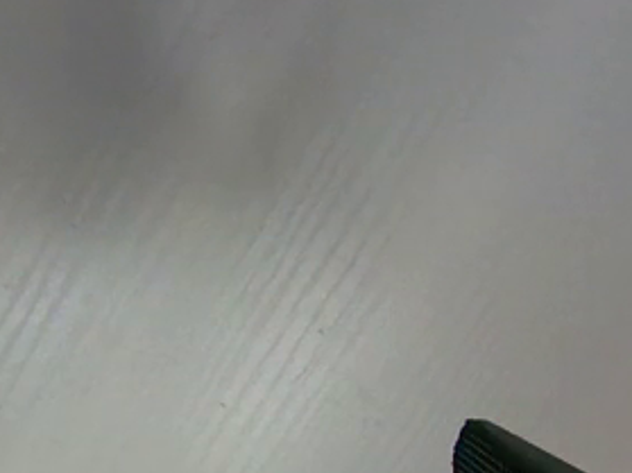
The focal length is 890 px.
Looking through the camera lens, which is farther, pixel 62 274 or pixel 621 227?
pixel 621 227

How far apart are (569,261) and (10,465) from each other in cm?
14.0

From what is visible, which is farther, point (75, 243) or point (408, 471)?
point (408, 471)

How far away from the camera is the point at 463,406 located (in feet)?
0.74

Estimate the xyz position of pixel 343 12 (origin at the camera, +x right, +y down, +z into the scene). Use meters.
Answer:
(0.005, -0.043, 0.180)

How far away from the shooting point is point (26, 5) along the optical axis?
16.3 centimetres

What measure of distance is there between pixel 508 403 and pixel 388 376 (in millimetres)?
35

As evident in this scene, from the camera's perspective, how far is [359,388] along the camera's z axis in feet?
0.70

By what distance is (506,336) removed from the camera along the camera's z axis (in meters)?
0.22

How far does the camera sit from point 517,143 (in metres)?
0.20

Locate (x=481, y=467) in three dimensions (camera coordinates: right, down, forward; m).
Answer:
(0.027, 0.037, 0.145)

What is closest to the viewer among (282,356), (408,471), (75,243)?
(75,243)

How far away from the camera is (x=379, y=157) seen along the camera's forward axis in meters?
0.19

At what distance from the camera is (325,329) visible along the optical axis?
0.21 m

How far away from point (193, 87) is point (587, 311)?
11.2 centimetres

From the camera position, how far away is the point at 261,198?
7.47 inches

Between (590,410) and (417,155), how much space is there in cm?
9.0

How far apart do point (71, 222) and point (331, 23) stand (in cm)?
6.5

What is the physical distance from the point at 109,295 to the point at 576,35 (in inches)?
4.38

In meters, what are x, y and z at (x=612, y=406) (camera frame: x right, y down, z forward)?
(0.077, 0.045, 0.238)

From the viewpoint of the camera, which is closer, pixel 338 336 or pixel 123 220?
pixel 123 220

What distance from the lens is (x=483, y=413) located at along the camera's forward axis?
22.8cm

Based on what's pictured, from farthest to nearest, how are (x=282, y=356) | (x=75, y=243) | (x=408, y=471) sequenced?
(x=408, y=471), (x=282, y=356), (x=75, y=243)
